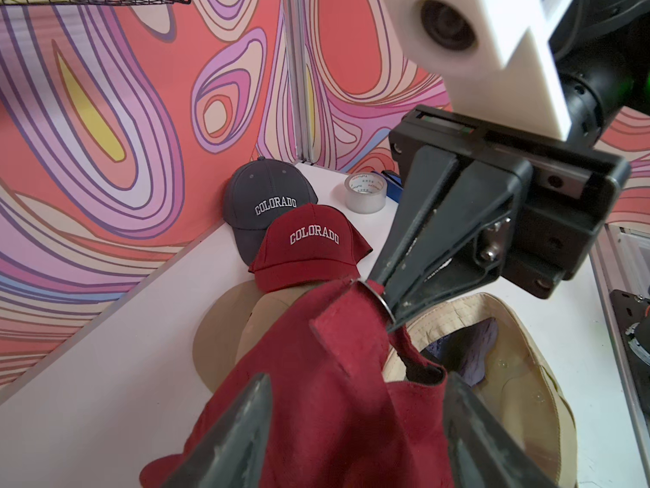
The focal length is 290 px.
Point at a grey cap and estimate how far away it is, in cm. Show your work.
Pixel: (270, 188)
Endpoints: (232, 227), (296, 168)
Apparent size = √((296 − 232)² + (227 − 168)²) = 87 px
Physical size ≈ 17.0 cm
Distance = focal length × physical size ÷ apparent size = 290 × 17.0 ÷ 87 = 56.7 cm
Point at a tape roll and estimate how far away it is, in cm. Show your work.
Pixel: (364, 184)
Endpoints: (365, 172), (365, 213)
Apparent size = 213 − 172 = 41 px
Physical size ≈ 9.9 cm
Distance = focal length × physical size ÷ apparent size = 290 × 9.9 ÷ 41 = 70.0 cm
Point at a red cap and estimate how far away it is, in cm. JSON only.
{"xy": [312, 247], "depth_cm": 44.3}
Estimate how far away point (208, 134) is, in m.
0.577
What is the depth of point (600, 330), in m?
0.438
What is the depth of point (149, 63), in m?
0.451
